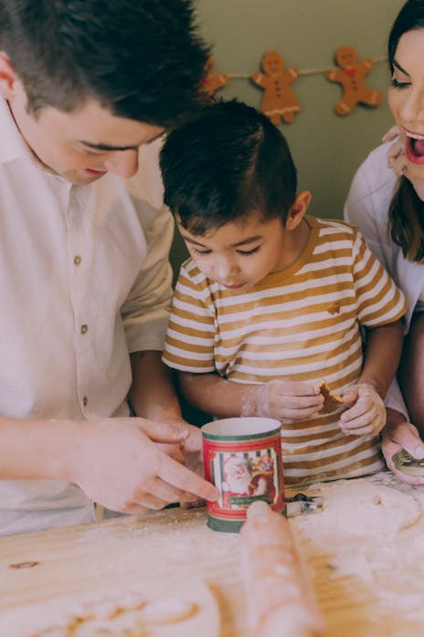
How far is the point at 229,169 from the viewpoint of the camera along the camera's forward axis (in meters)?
1.30

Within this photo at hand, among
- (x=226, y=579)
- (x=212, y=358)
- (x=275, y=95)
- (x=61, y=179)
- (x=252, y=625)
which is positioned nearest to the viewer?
(x=252, y=625)

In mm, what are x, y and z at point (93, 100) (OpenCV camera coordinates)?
(-140, -258, 1003)

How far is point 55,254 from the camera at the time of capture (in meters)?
1.33

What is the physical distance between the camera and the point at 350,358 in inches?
61.0

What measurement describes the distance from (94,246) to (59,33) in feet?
1.48

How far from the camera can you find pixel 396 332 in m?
1.60

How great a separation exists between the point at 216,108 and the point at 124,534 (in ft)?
2.22

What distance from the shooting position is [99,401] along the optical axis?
142cm

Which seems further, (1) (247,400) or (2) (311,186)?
(2) (311,186)

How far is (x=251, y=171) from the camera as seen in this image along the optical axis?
1320 mm

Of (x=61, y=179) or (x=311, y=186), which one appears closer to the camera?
(x=61, y=179)

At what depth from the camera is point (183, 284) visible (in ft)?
4.98

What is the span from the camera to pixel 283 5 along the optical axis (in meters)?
1.80

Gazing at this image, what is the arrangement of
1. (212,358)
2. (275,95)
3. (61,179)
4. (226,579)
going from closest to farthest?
1. (226,579)
2. (61,179)
3. (212,358)
4. (275,95)

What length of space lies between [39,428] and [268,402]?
1.35ft

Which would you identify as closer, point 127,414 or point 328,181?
point 127,414

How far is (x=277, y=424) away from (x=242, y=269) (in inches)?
11.8

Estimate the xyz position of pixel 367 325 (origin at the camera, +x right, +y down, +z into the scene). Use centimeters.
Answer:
(30, 1, 160)

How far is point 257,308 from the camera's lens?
4.94 ft

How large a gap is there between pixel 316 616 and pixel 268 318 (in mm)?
739

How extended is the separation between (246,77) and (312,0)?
24cm

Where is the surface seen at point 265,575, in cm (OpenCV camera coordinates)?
(6, 27, 88)
